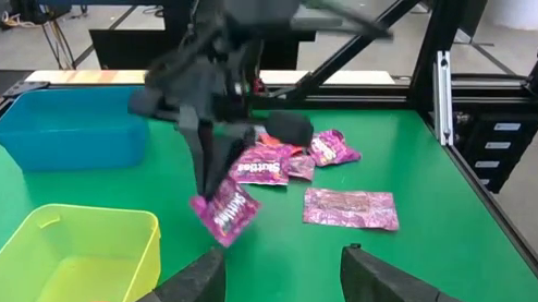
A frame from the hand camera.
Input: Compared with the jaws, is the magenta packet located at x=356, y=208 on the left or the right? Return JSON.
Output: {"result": "right"}
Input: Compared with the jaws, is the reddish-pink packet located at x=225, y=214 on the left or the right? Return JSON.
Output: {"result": "left"}
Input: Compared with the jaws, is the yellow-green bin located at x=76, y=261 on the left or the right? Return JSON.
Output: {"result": "left"}
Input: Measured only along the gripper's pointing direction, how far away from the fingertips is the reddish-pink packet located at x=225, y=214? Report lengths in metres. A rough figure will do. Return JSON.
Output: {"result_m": 0.24}
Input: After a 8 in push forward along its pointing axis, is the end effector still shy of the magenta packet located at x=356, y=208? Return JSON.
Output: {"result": true}
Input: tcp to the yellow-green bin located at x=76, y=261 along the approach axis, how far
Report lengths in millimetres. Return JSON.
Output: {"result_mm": 227}
